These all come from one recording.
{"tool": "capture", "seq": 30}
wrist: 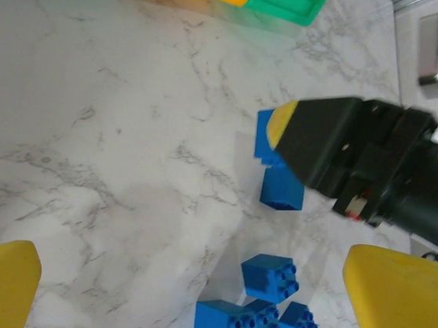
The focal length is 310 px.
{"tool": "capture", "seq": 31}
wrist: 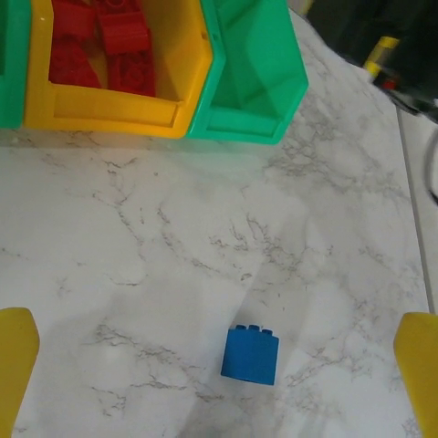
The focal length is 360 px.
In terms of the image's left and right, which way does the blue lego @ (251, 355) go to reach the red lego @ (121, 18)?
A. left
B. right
A
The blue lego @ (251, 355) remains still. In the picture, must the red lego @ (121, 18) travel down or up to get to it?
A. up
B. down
B
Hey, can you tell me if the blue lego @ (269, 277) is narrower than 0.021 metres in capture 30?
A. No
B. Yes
A
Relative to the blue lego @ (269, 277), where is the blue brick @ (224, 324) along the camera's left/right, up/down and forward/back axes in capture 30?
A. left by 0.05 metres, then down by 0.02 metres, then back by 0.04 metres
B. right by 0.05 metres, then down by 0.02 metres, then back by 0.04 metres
A
